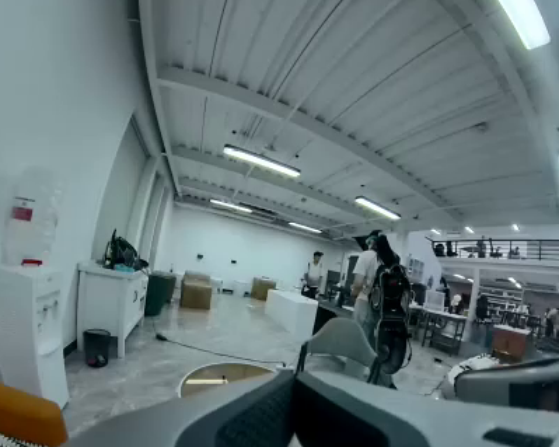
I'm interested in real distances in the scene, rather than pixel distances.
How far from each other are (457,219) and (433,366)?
9.825ft

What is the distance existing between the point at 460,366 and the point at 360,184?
11.054 ft

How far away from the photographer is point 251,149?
353.8 centimetres

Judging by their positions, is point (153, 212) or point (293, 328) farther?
point (153, 212)

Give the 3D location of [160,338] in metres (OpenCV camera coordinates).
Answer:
(-1.429, 1.276, 2.072)

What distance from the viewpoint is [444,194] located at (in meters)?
3.258

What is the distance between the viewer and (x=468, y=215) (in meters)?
3.626

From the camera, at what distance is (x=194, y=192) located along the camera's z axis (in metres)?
5.419

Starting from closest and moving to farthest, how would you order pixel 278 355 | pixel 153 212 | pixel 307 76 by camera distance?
pixel 307 76
pixel 278 355
pixel 153 212

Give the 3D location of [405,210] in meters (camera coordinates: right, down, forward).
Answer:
(2.881, -0.388, 4.493)

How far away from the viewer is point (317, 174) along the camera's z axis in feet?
12.999

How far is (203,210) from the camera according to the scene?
545.4 centimetres

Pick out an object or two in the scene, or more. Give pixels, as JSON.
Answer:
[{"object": "table", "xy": [224, 376]}]

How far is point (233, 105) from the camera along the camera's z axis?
2579mm

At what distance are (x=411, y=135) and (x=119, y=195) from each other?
148.79 inches

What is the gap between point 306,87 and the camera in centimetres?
210.2

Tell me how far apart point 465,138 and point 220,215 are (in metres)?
5.182

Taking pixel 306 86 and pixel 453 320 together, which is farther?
pixel 453 320
